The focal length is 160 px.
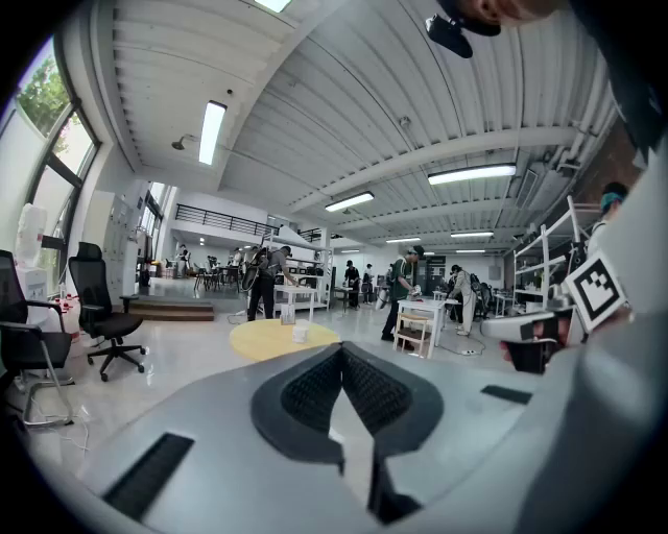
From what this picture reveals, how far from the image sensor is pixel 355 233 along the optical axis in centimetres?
549.1

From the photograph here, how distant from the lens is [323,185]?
305.3cm

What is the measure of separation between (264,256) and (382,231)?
154.10 inches

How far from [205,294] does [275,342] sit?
13.586 ft

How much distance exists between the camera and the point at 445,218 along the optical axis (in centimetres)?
380.4

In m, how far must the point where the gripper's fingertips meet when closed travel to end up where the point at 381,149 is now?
2.597

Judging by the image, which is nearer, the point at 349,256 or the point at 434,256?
the point at 434,256

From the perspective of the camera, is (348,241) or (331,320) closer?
(331,320)

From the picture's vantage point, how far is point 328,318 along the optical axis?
3.784 metres

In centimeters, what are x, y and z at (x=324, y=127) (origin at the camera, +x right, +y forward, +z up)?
(-16.7, 162.0, 175.9)

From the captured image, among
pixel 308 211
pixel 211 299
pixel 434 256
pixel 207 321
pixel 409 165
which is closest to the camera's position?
pixel 409 165

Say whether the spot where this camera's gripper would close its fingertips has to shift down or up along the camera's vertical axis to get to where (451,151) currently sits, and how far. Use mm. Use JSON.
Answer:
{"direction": "up", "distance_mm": 1508}

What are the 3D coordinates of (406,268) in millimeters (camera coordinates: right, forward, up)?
(1158, 2503, -50)

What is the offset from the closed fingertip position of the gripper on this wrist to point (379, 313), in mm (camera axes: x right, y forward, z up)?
(1291, 4531, -1423)

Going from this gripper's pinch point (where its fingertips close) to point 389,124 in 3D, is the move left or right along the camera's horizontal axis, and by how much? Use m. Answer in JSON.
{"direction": "right", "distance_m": 0.629}

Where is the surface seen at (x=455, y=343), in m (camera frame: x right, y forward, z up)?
(2.147, 2.287, -1.421)

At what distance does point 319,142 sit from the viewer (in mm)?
1897

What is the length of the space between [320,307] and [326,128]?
447.5 centimetres

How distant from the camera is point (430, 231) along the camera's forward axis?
4920 millimetres

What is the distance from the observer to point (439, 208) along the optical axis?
3.220 m

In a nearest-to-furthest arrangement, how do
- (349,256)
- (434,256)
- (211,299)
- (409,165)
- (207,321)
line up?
(409,165) < (207,321) < (211,299) < (434,256) < (349,256)

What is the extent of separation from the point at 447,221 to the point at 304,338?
16.216ft

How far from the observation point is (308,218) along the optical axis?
4.616m

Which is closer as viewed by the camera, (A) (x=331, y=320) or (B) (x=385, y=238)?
(A) (x=331, y=320)

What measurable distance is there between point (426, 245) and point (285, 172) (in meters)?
5.020

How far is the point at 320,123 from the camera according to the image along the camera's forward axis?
61.55 inches

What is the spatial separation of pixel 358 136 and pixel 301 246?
3177mm
